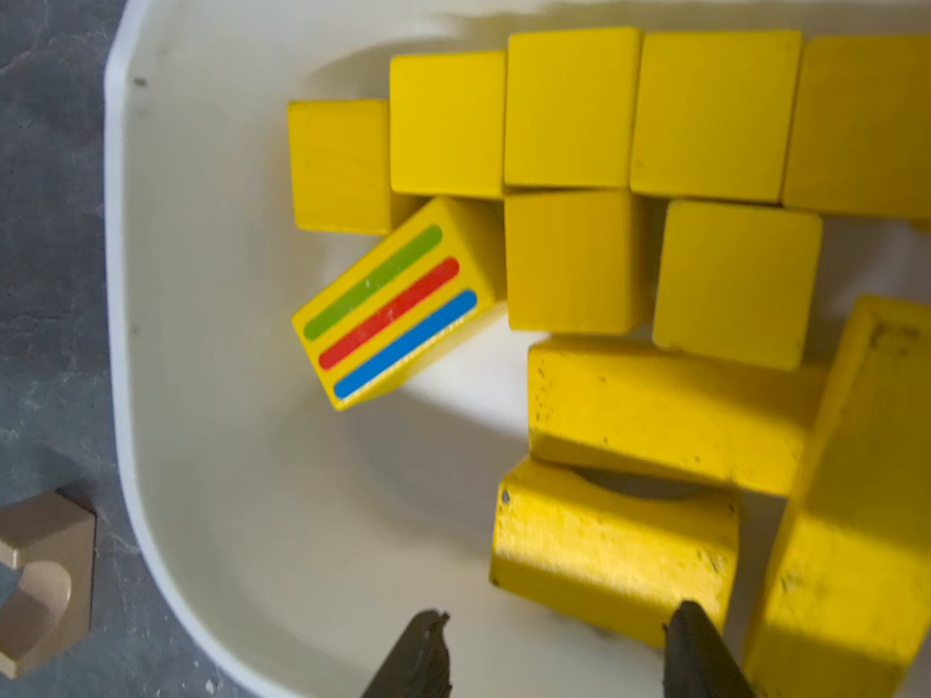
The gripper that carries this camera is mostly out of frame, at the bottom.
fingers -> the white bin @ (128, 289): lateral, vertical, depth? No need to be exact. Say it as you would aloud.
left four inches, up one inch, forward two inches
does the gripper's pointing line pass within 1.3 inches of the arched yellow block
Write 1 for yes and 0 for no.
1
